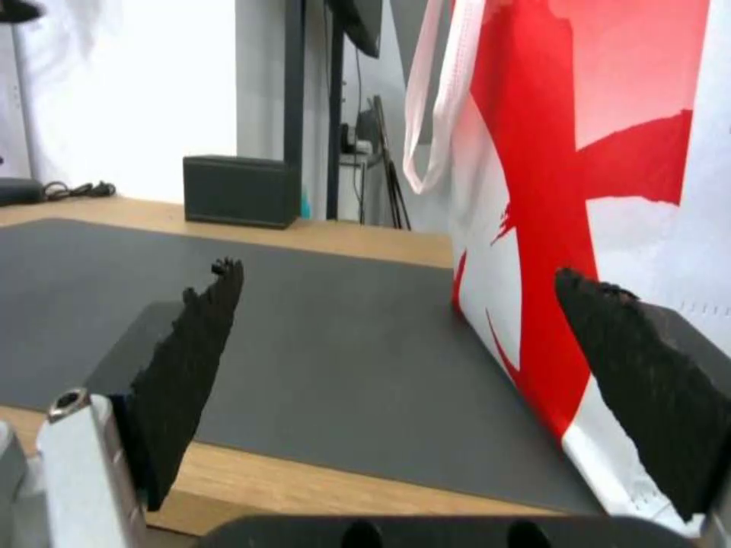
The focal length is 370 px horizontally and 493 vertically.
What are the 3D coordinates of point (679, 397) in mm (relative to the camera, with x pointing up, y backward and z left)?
(-20, -80, -68)

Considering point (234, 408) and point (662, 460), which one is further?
point (234, 408)

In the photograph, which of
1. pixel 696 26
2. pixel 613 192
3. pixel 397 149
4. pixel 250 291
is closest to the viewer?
pixel 696 26

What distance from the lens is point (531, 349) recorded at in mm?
280

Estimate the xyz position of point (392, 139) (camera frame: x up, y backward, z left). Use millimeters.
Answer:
(789, -2871, -193)

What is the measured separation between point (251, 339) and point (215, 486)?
0.155 m

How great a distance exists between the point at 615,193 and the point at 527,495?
0.153 meters

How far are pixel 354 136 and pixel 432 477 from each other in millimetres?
2000

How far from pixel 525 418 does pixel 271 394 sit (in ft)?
0.702

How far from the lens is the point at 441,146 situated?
278 millimetres

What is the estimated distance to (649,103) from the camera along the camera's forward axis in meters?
0.179

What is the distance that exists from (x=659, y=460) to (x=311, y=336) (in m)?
0.334

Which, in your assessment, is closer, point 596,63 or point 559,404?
point 596,63

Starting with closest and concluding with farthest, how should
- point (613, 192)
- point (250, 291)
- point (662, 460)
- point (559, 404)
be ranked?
point (662, 460) → point (613, 192) → point (559, 404) → point (250, 291)

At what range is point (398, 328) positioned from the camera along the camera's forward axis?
427mm

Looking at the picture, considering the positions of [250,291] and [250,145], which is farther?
[250,145]

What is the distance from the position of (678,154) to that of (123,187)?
106.5cm

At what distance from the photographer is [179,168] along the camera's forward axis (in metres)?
0.890

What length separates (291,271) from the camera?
55.5 cm

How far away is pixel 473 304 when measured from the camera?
373 millimetres

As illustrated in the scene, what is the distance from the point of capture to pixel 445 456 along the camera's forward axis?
10.60 inches

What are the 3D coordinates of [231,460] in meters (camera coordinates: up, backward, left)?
(-0.096, -0.253, 0.094)

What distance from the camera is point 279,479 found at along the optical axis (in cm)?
24.4
